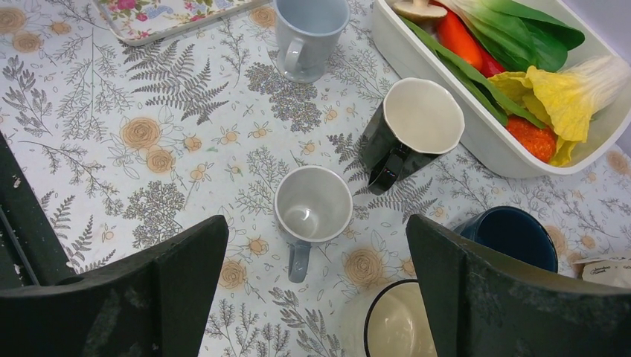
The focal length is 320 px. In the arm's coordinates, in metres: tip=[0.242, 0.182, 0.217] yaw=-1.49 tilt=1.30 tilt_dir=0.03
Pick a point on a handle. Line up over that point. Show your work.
Handle: pixel (298, 249)
Going straight down, the gripper lands at: (279, 279)
Error right in the picture ≈ 0.009 m
Error up in the picture ≈ 0.016 m
Picture right, in the arm's axes = (cos(yaw), sin(yaw)) = (cos(-1.49), sin(-1.49)) = (0.081, -0.997)
Picture up, in the arm's axes = (-sin(yaw), cos(yaw)) = (0.997, 0.081)
Move = error right × picture right + error up × picture up = 0.009 × (0.081, -0.997) + 0.016 × (0.997, 0.081) = (0.017, -0.008) m
Goal = tip + move = (0.242, 0.182) + (0.017, -0.008) = (0.259, 0.174) m
Length of the move = √(0.017² + (-0.008)²) = 0.019 m
Lined up before the move (within 0.02 m)? 0.019 < 0.02, so yes
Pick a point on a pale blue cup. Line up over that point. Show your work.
Pale blue cup: pixel (312, 20)
Going straight down, the gripper lands at: (279, 279)
Error right in the picture ≈ 0.018 m
Error up in the picture ≈ 0.298 m
Picture right, in the arm's axes = (cos(yaw), sin(yaw)) = (cos(-1.49), sin(-1.49)) = (0.081, -0.997)
Picture up, in the arm's axes = (-sin(yaw), cos(yaw)) = (0.997, 0.081)
Move = error right × picture right + error up × picture up = 0.018 × (0.081, -0.997) + 0.298 × (0.997, 0.081) = (0.299, 0.006) m
Goal = tip + move = (0.242, 0.182) + (0.299, 0.006) = (0.541, 0.188) m
Length of the move = √(0.299² + 0.006²) = 0.299 m
Lined up before the move (within 0.02 m)? 0.299 ≥ 0.02, so no
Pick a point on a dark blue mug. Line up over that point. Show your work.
Dark blue mug: pixel (502, 228)
Going straight down, the gripper lands at: (279, 279)
Error right in the picture ≈ 0.230 m
Error up in the picture ≈ 0.051 m
Picture right, in the arm's axes = (cos(yaw), sin(yaw)) = (cos(-1.49), sin(-1.49)) = (0.081, -0.997)
Picture up, in the arm's axes = (-sin(yaw), cos(yaw)) = (0.997, 0.081)
Move = error right × picture right + error up × picture up = 0.230 × (0.081, -0.997) + 0.051 × (0.997, 0.081) = (0.069, -0.225) m
Goal = tip + move = (0.242, 0.182) + (0.069, -0.225) = (0.311, -0.043) m
Length of the move = √(0.069² + (-0.225)²) = 0.235 m
Lined up before the move (within 0.02 m)? 0.235 ≥ 0.02, so no
